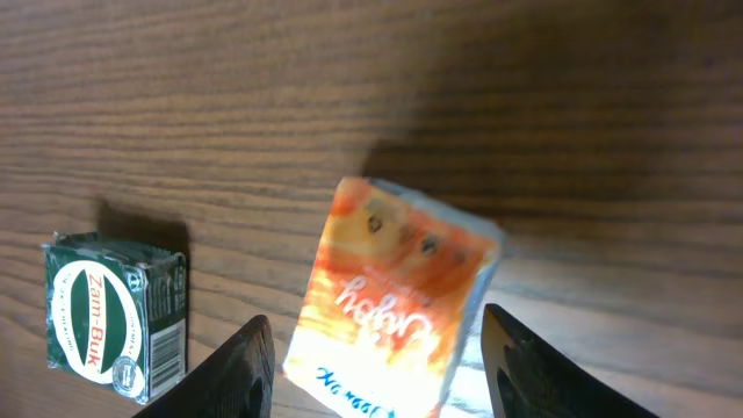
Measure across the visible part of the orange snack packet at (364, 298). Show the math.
True size ≈ 4.8 cm
Endpoints: (310, 280), (465, 332)
Size in the image = √((465 − 310)² + (332 − 280)²) = 163 px
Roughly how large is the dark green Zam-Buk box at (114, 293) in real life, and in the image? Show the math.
True size ≈ 6.6 cm
Endpoints: (114, 239), (114, 389)
Size in the image = 389 − 239 = 150 px
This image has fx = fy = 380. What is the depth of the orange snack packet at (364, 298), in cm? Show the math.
Distance from the camera = focal length × true size / size in the image = 380 × 4.8 / 163 = 11.2 cm
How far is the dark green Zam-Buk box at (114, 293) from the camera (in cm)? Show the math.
Distance from the camera = focal length × true size / size in the image = 380 × 6.6 / 150 = 16.7 cm
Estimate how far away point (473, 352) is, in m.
0.133
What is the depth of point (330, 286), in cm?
11.3
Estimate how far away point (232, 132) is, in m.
0.158
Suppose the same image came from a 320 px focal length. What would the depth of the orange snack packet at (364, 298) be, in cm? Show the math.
Distance from the camera = focal length × true size / size in the image = 320 × 4.8 / 163 = 9.4 cm
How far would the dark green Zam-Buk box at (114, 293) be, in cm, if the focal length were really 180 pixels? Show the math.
Distance from the camera = focal length × true size / size in the image = 180 × 6.6 / 150 = 7.9 cm
